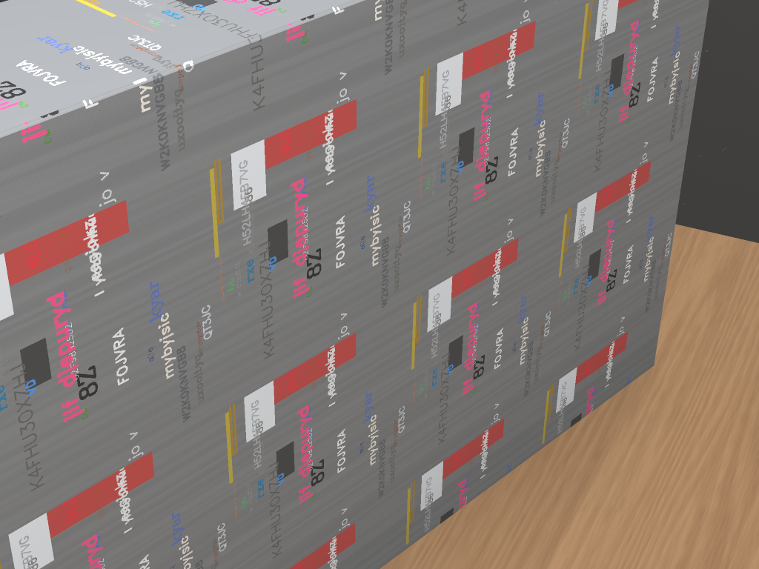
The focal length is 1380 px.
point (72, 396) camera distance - 29.8 centimetres
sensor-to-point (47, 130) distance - 26.5 centimetres
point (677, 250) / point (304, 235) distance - 28.8 centimetres
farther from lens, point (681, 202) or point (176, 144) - Point (681, 202)
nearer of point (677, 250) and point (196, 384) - Point (196, 384)
